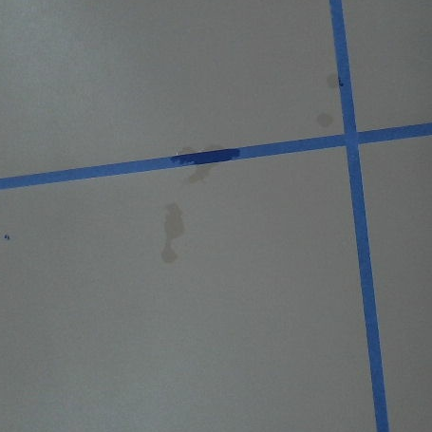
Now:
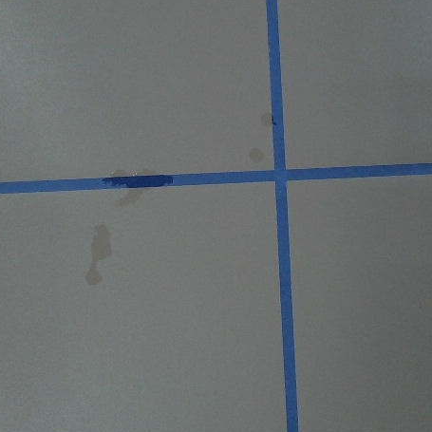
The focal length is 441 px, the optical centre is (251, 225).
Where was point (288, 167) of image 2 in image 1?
[358, 130]
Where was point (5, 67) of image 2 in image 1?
[68, 55]
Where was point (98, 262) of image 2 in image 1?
[172, 241]
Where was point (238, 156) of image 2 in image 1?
[305, 122]
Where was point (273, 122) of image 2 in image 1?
[340, 84]
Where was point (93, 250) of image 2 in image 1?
[166, 229]
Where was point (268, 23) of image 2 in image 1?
out of view
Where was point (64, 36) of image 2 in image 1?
[121, 17]
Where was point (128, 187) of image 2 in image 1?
[196, 164]
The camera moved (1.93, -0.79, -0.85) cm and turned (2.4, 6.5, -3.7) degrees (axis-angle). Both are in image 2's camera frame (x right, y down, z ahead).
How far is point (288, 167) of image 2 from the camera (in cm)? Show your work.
Same point in image 1: (358, 130)
Lens distortion: small
Corrected for the turn = (358, 130) rotated by (-2.4, -6.5, 3.7) degrees = (311, 156)
Shift in x = 311 − 288 = 23 px
Pixels from centre = 311 − 251 = 60 px
Depth = (focal length × move right − pixels from centre × move ahead) / shift = (441 × 1.93 − 60 × (-0.85)) / 23 = (851.13 − (-51)) / 23 = 902.13 / 23 = 39.2 cm
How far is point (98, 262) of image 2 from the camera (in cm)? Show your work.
Same point in image 1: (172, 241)
Lens distortion: small
Corrected for the turn = (172, 241) rotated by (-2.4, -6.5, 3.7) degrees = (117, 253)
Shift in x = 117 − 98 = 19 px
Pixels from centre = 117 − 251 = -134 px
Depth = (focal length × move right − pixels from centre × move ahead) / shift = (441 × 1.93 − (-134) × (-0.85)) / 19 = (851.13 − 113.9) / 19 = 737.23 / 19 = 38.8 cm
